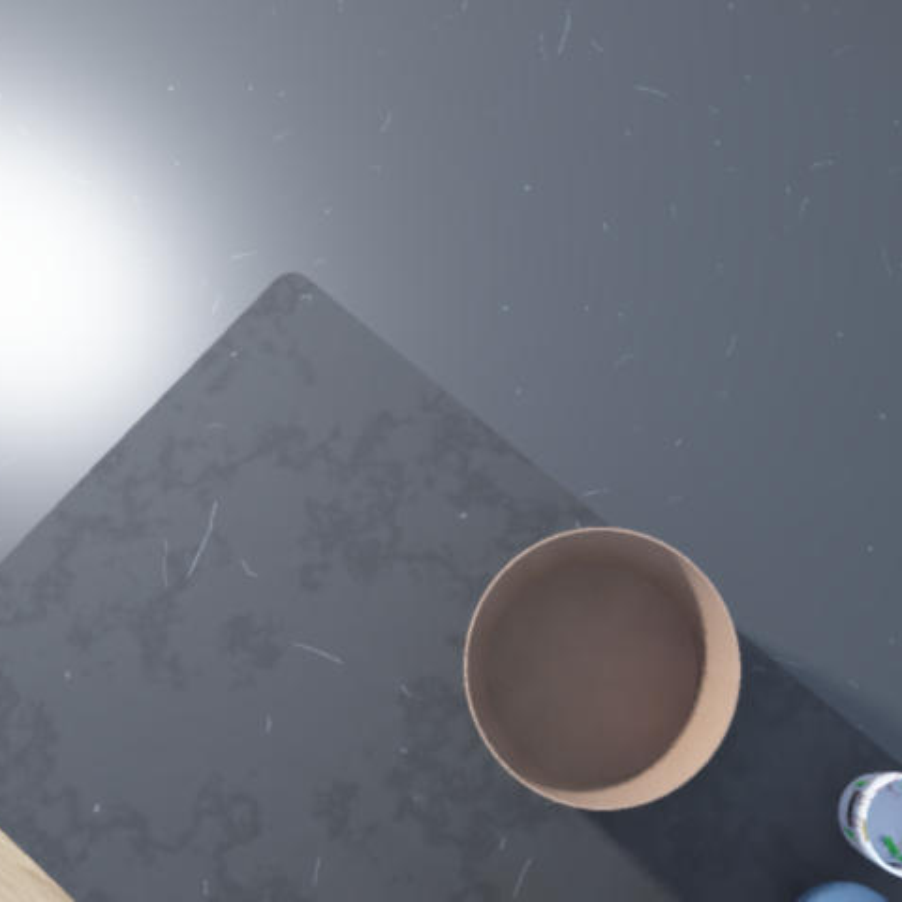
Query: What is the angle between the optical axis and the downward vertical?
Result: 14 degrees
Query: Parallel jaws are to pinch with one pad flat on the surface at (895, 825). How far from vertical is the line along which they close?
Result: 0 degrees
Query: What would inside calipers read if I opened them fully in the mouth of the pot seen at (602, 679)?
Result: 13.0 centimetres
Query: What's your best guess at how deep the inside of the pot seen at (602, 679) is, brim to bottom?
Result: 9.2 centimetres
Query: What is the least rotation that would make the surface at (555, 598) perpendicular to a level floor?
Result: 90 degrees
